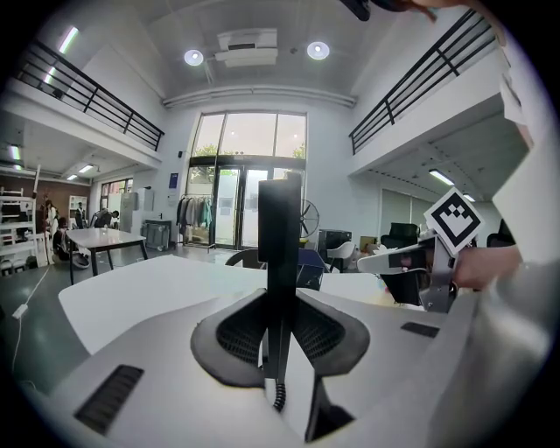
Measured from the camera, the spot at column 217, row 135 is 345cm away.
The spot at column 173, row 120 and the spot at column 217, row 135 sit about 180cm from each other.
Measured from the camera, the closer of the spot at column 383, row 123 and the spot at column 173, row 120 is the spot at column 383, row 123.
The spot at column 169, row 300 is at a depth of 29cm.
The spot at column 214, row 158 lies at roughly 338cm from the camera.
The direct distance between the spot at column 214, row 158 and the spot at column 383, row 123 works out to 428cm.
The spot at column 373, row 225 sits 331cm from the camera.
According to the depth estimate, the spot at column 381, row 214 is 327cm from the camera.
